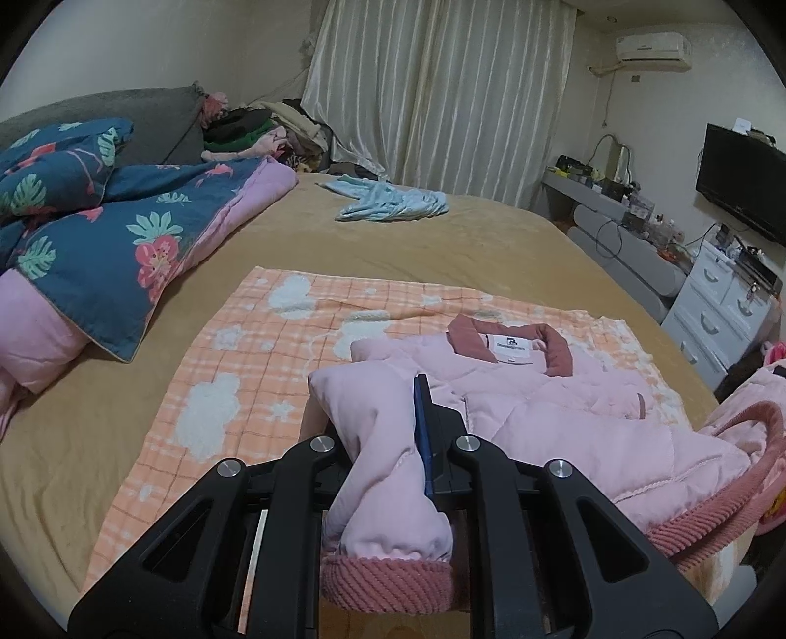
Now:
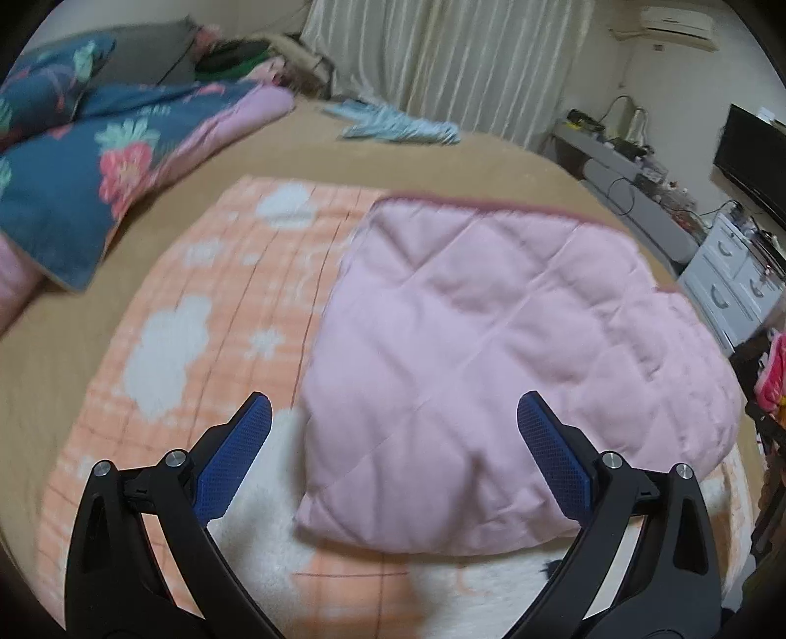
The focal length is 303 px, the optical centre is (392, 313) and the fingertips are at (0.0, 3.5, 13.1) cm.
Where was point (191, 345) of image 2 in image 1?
[227, 410]
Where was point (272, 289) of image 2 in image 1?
[284, 370]
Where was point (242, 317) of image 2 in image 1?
[263, 392]
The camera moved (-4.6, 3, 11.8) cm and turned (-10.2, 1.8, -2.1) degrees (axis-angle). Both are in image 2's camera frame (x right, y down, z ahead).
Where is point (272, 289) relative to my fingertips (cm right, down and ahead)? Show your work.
Same point in image 1: (284, 370)
Lens distortion: too large to triangulate
Depth by eye ~ 31.4 cm
Right of the camera ~ -13.2 cm
Down from the camera ~ -2.6 cm
From the fingertips = (right, down, depth) - fingertips = (-13.2, -2.6, 31.4) - (0.0, 3.5, 13.1) = (-13.2, -6.1, 18.3) cm
Would the fingertips close on that exact spot? no
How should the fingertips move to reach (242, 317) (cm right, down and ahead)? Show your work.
Same point in image 1: (263, 392)
Lens distortion: too large to triangulate
Depth by eye ~ 28.0 cm
Right of the camera ~ -15.1 cm
Down from the camera ~ 0.5 cm
From the fingertips = (right, down, depth) - fingertips = (-15.1, 0.5, 28.0) - (0.0, 3.5, 13.1) = (-15.1, -3.0, 14.9) cm
Would the fingertips close on that exact spot? no
